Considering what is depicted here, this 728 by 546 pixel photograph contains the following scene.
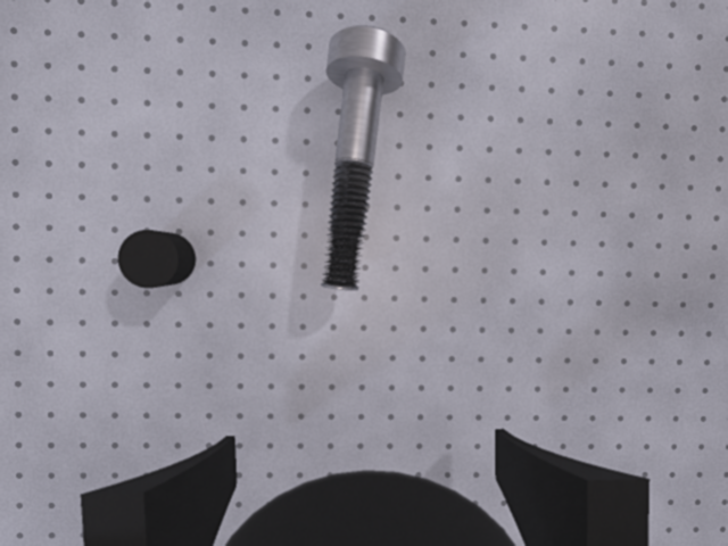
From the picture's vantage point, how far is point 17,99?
115 mm

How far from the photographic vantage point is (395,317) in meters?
0.124

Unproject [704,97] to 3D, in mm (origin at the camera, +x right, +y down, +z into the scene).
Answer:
(116, -60, 126)

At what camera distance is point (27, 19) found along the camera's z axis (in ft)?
0.376

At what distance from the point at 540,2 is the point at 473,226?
0.077m

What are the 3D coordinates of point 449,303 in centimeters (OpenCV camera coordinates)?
(2.9, 1.0, 12.4)

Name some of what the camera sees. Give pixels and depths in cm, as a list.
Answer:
- bolt (357,134): 10.4 cm
- cap (156,258): 10.7 cm

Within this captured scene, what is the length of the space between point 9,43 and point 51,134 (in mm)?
30

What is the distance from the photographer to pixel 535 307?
0.126 meters

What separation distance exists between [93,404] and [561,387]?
157 mm

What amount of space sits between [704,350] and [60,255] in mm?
220

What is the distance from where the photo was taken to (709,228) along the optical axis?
0.128m

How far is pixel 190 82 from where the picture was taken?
118 millimetres

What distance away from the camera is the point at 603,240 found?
0.414 feet

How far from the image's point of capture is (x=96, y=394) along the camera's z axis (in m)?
0.120
